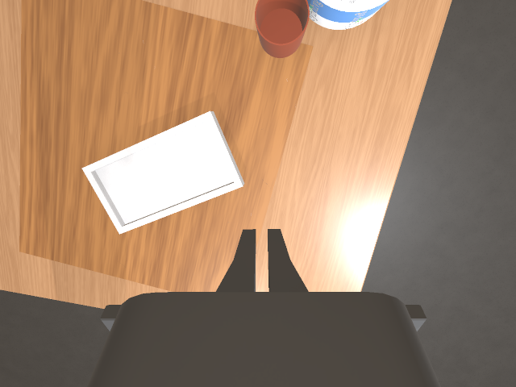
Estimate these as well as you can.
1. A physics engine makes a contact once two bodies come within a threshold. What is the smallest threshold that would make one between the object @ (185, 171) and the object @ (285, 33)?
8.3 cm
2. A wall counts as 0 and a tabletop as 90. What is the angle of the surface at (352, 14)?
2 degrees
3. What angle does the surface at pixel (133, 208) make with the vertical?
90 degrees
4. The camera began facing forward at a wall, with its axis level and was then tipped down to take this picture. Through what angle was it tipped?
74 degrees
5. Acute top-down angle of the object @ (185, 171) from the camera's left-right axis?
22 degrees
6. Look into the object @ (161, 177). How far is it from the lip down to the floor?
0.8 cm
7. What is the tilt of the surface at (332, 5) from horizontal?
88 degrees
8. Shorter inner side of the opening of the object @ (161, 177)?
7.3 cm
